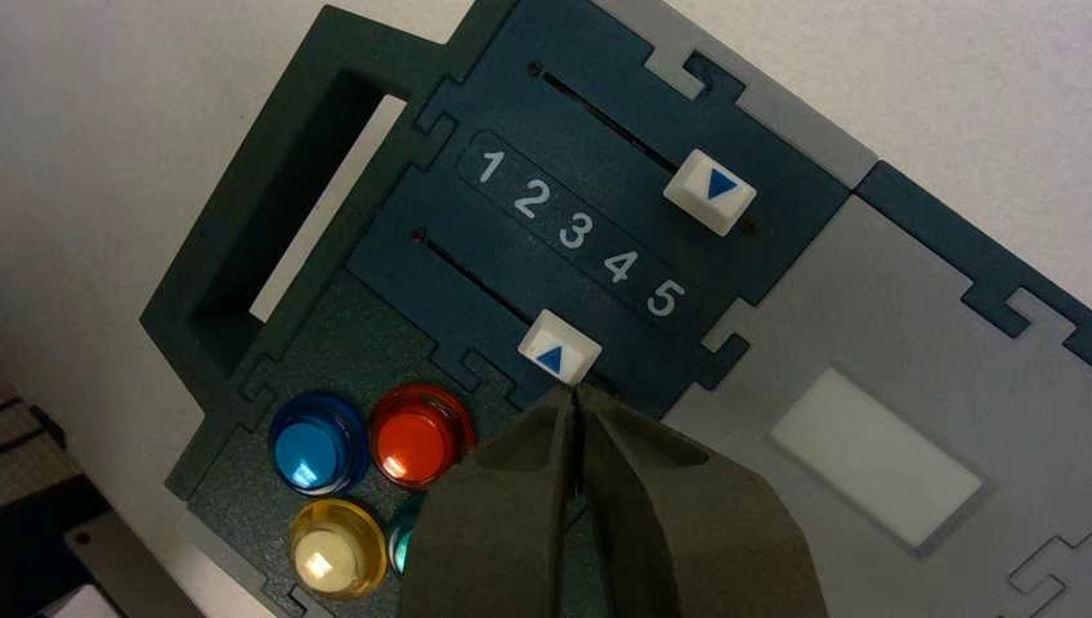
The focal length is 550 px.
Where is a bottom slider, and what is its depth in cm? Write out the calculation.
Location: (560, 349)
Edges: (528, 328), (589, 370)
Size in the image = √((589 - 528)² + (370 - 328)²) = 74 px
Real size ≈ 1.9 cm
Depth = focal length · real size / size in the image = 550 · 1.9 / 74 = 14.1 cm
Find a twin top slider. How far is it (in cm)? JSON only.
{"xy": [710, 192], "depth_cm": 12.7}
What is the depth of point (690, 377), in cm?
14.7
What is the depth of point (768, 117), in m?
0.137
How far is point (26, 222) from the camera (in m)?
0.279
